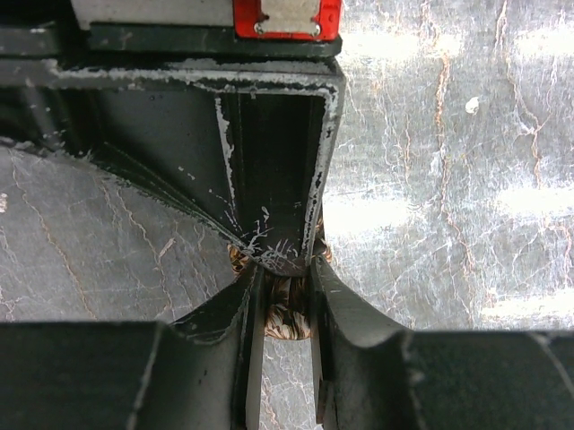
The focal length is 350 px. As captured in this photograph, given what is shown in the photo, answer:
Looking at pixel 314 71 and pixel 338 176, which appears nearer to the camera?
pixel 314 71

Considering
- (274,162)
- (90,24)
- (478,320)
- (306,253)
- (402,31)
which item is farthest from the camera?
(478,320)

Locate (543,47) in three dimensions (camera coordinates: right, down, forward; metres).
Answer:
(0.111, -0.075, 0.154)

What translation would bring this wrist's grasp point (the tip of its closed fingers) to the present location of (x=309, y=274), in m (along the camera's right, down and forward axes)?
(0.008, 0.003, -0.018)

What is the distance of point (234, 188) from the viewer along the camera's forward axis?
0.09m

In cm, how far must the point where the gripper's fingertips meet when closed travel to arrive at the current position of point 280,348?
5.7

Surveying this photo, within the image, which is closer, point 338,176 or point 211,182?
point 211,182

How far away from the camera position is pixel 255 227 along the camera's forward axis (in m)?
0.10

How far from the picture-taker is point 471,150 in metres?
0.16

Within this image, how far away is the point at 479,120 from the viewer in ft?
0.52

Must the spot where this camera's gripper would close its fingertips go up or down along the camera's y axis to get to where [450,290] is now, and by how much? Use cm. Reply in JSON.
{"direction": "down", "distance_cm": 2.1}

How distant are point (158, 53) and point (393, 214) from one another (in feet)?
0.42

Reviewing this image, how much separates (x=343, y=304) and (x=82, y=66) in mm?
75

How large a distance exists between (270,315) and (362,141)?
8.4 cm

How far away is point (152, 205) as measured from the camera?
149 millimetres

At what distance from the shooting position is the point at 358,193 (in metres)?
0.16

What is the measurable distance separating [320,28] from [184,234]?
0.375ft

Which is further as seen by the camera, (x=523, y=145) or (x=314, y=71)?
(x=523, y=145)

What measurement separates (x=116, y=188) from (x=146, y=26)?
0.318 feet

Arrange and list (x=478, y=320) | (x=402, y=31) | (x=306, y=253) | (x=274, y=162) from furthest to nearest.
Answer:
(x=478, y=320)
(x=402, y=31)
(x=306, y=253)
(x=274, y=162)

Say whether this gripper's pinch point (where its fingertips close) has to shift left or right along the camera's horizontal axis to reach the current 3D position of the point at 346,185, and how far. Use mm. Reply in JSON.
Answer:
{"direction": "right", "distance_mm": 26}

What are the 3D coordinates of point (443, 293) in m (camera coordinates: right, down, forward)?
(0.079, 0.040, 0.184)

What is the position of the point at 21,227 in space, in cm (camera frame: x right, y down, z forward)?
(-11.2, 0.5, 14.4)

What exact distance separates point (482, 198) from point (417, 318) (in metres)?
0.07

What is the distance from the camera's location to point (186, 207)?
0.321 feet

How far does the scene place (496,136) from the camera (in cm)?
16.3

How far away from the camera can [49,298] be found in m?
0.15
